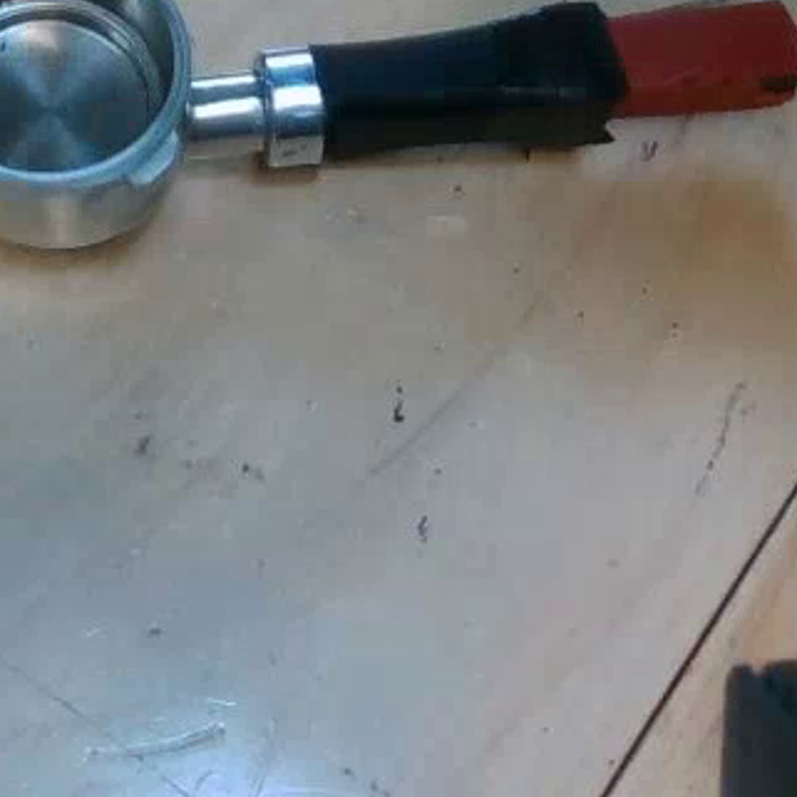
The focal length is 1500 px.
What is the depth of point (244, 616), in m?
0.312
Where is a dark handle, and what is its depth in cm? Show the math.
Location: (542, 78)
Edge pixels: (550, 8), (571, 148)
Size in pixels = √((571 - 550)² + (148 - 8)²) = 142 px
Real size ≈ 3.3 cm
Distance = focal length · real size / size in pixels = 1500 · 3.3 / 142 = 34.9 cm
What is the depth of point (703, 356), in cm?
35.2
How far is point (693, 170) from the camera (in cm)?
37.1
